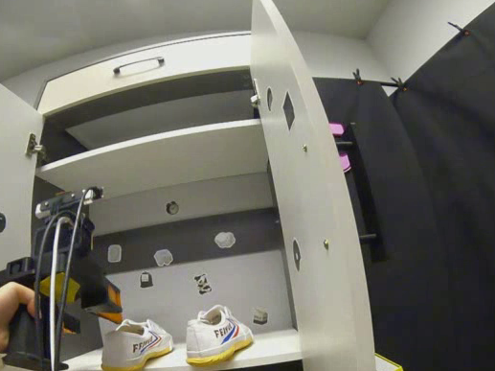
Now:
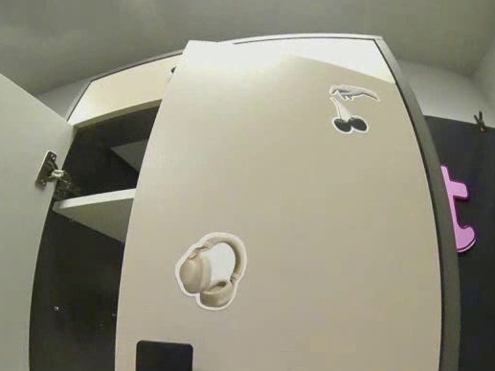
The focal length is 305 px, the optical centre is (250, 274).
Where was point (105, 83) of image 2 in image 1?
[61, 81]
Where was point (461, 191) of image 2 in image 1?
[339, 132]
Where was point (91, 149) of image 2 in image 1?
[54, 130]
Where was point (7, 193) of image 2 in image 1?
[9, 161]
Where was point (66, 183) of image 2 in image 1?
[43, 154]
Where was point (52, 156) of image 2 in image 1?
[33, 136]
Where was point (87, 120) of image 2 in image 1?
[52, 110]
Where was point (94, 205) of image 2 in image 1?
[68, 164]
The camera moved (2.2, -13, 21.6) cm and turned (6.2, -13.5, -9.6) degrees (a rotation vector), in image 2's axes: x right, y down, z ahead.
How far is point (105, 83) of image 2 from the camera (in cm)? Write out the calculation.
Match in image 1: (61, 81)
Lens distortion: too large to triangulate
Depth: about 39.3 cm
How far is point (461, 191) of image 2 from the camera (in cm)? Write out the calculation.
Match in image 1: (339, 132)
Lens distortion: too large to triangulate
Depth: about 68.1 cm
